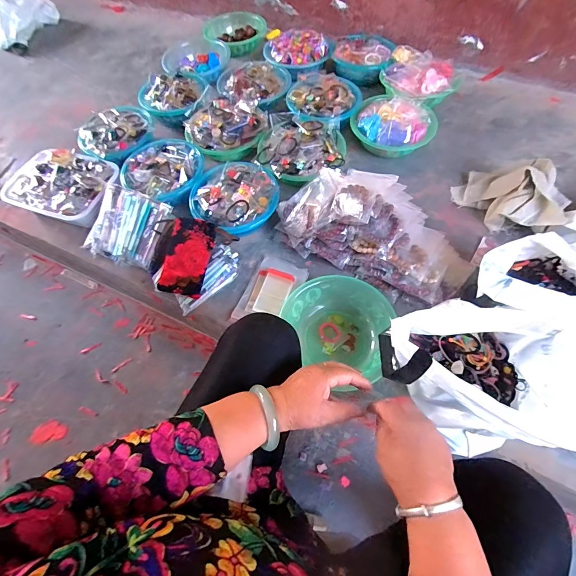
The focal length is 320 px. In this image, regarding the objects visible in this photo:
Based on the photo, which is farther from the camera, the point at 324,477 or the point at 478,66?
the point at 478,66

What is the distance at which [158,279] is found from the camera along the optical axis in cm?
71.9

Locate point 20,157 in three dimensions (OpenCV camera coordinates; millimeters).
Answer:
(-887, -432, 1073)

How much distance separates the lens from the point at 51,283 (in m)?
1.029

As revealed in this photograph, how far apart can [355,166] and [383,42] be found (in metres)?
0.512

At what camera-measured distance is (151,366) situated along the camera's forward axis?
897mm

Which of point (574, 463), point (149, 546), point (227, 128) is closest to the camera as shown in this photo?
point (149, 546)

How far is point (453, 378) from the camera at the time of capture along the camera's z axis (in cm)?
49.0

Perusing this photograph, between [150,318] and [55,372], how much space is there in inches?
11.13

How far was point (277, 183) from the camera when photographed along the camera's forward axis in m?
0.810

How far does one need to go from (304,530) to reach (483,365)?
0.440 metres

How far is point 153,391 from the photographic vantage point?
0.881 metres

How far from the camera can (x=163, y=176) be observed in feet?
2.750

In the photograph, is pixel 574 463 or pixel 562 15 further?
pixel 562 15

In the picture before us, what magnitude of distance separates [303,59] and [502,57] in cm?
65.4

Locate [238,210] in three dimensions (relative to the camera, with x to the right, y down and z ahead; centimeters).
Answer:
(-12.0, -18.7, 78.1)

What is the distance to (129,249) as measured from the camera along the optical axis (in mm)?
763

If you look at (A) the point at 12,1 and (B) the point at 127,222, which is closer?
(B) the point at 127,222

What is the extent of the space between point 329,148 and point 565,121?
29.71 inches

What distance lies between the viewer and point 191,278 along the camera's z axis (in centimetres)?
71.7

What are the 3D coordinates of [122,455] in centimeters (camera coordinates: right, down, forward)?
(-16.6, 16.8, 32.5)

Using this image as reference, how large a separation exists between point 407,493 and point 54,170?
1.053m

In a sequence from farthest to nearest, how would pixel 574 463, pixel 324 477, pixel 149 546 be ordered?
pixel 324 477
pixel 574 463
pixel 149 546
